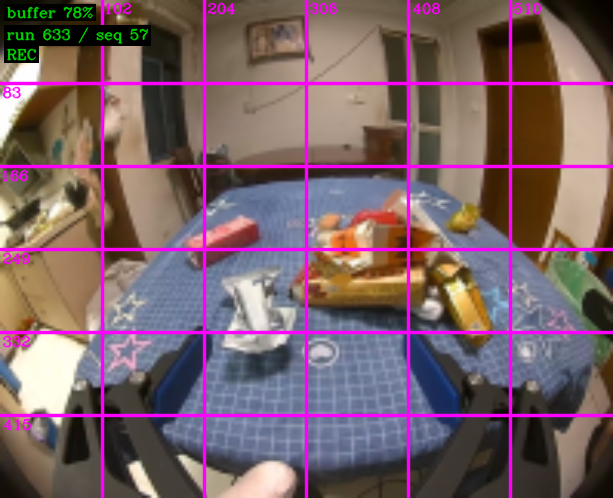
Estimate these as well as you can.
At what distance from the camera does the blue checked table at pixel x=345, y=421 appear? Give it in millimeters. 164 mm from the camera.
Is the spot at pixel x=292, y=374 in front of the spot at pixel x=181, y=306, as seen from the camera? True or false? True
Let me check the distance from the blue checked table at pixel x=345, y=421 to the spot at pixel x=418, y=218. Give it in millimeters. About 251 mm apart.
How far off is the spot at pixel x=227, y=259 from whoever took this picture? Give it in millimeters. 406 mm, roughly.
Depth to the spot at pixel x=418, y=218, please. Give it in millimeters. Roughly 279 mm from the viewpoint.
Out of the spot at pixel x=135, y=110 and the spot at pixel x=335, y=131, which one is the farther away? The spot at pixel x=335, y=131 sits farther back.
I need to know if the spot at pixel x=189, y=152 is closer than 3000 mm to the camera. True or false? True
